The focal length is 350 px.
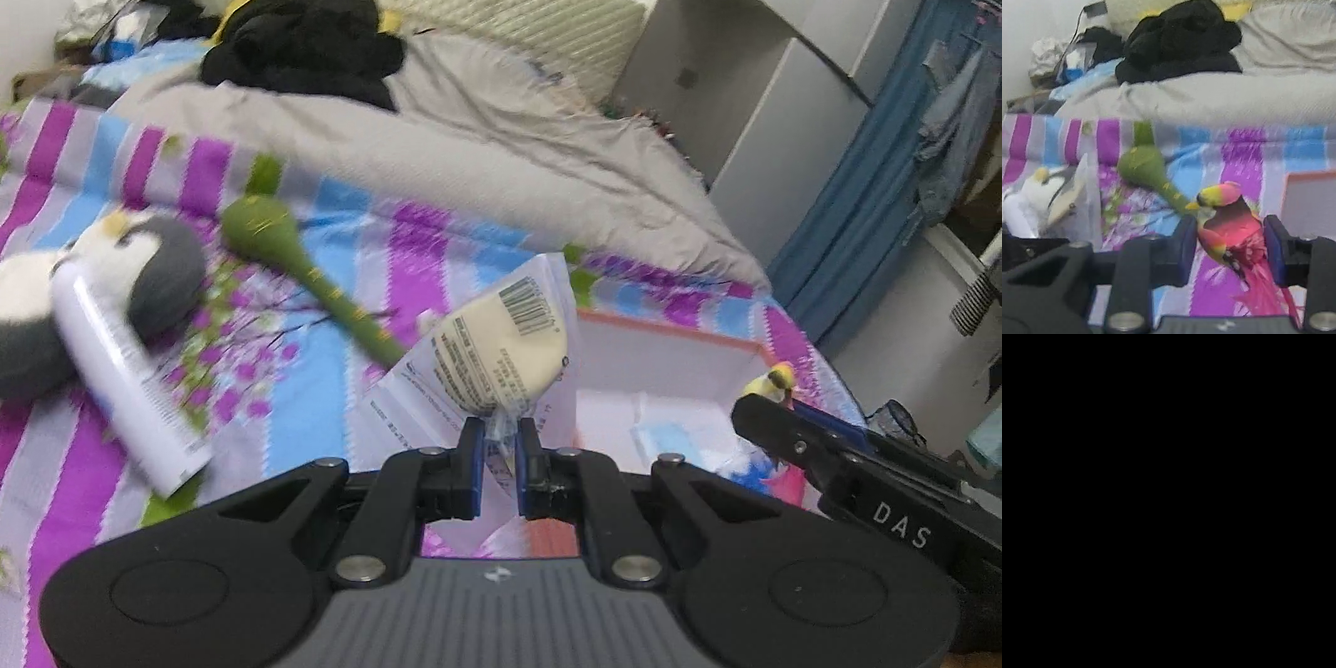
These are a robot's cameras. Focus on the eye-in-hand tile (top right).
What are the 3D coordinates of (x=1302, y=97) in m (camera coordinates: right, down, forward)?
(0.282, -0.149, 0.683)

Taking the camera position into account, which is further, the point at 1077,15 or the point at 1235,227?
the point at 1077,15

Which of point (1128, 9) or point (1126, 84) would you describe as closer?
point (1126, 84)

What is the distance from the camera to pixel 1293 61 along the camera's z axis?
0.956 metres

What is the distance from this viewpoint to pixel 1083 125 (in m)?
0.871

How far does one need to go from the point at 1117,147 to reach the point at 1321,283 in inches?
30.35

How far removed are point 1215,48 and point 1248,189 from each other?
0.649m

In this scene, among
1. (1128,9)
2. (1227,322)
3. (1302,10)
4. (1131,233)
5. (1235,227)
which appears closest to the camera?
(1227,322)

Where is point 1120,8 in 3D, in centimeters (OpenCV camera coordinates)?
(-34.5, -101.9, 205.1)

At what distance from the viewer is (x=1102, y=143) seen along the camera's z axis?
83.4 cm

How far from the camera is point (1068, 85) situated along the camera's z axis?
166.8 centimetres

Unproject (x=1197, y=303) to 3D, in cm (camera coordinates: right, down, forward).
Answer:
(3.3, 18.9, 44.6)

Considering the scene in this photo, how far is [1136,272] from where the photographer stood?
88 mm

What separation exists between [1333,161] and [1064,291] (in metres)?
0.623

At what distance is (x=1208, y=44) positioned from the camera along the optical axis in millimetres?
1094

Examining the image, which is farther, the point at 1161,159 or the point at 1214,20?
the point at 1214,20

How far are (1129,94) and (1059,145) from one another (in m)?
0.237

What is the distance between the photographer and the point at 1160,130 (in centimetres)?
79.2

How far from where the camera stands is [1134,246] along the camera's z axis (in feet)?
0.337

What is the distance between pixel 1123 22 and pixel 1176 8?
1.004 metres

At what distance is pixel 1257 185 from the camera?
61.9 centimetres

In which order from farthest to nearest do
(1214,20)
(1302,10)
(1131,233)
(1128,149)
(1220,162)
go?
(1214,20), (1302,10), (1128,149), (1220,162), (1131,233)

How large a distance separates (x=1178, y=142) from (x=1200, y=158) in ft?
0.283
